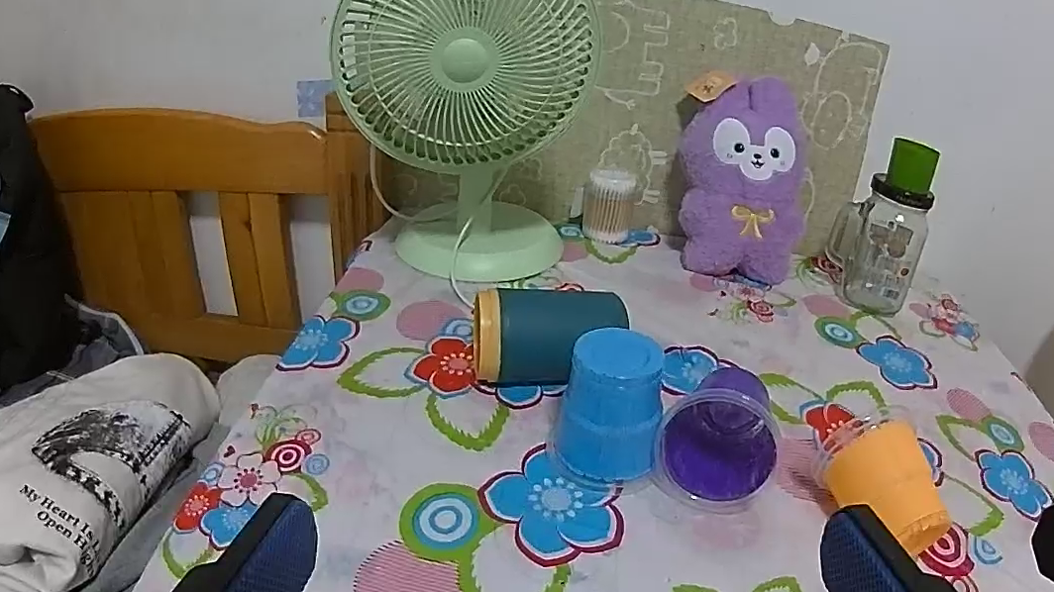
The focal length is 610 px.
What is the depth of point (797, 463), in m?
0.397
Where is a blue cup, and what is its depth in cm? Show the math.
Pixel: (610, 413)
Endpoints: (597, 481), (626, 329)
Size in pixels = √((626 - 597)² + (481 - 329)²) = 155 px
True size ≈ 9.3 cm
Depth = focal length × true size / size in pixels = 610 × 9.3 / 155 = 36.6 cm
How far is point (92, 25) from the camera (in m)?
0.574
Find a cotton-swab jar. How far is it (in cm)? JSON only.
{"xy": [610, 189], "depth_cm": 65.4}
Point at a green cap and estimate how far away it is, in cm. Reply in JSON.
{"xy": [913, 162], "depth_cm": 53.1}
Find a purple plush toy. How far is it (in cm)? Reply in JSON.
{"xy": [743, 149], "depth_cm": 59.4}
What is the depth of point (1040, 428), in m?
0.449
